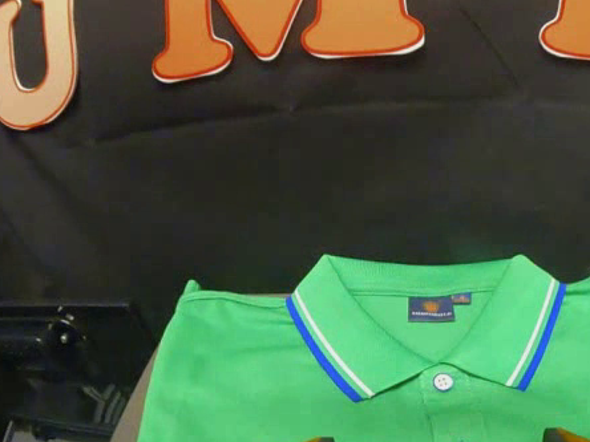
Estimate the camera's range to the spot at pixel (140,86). ~57.8 cm
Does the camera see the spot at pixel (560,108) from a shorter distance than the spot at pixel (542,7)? no
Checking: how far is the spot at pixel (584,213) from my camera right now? ~54.4 cm
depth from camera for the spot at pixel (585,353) ~16.2 cm
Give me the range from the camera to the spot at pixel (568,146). ~50.1 cm
